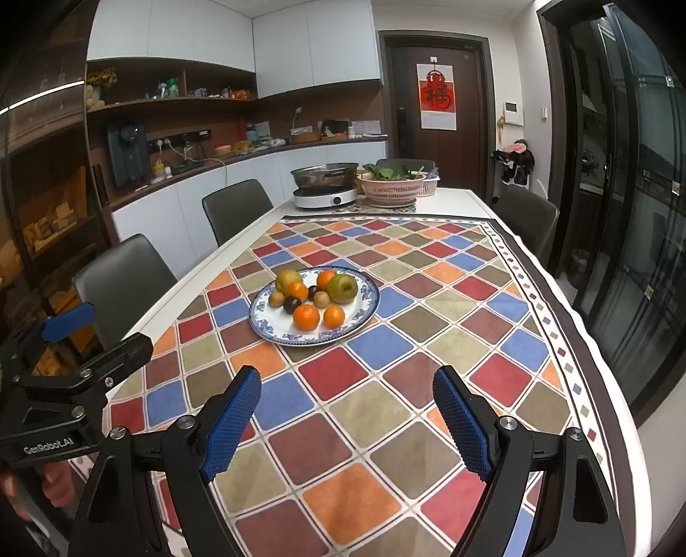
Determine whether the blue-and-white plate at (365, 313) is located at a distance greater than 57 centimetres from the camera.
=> no
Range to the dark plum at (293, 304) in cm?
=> 41.6
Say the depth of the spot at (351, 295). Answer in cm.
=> 42.4
